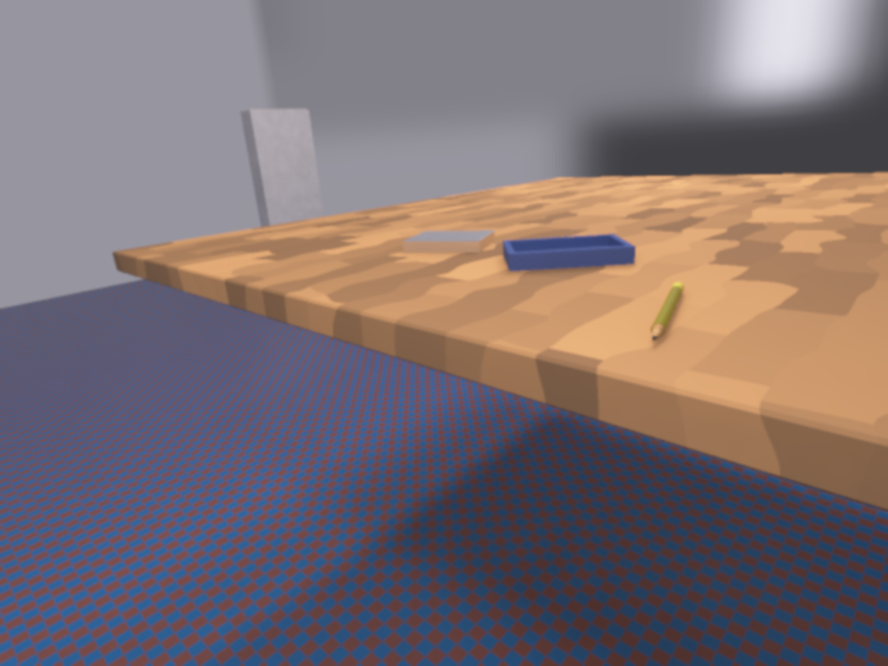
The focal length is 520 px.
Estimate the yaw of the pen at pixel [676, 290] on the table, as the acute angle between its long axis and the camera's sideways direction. 61 degrees.
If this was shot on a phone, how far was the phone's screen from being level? 71 degrees.
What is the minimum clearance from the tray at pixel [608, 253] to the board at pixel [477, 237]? 37 mm.
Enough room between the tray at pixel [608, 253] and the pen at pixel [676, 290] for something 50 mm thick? Yes.
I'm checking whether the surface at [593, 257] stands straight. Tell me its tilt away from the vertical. 1 degree.
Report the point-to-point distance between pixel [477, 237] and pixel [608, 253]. 165 mm.
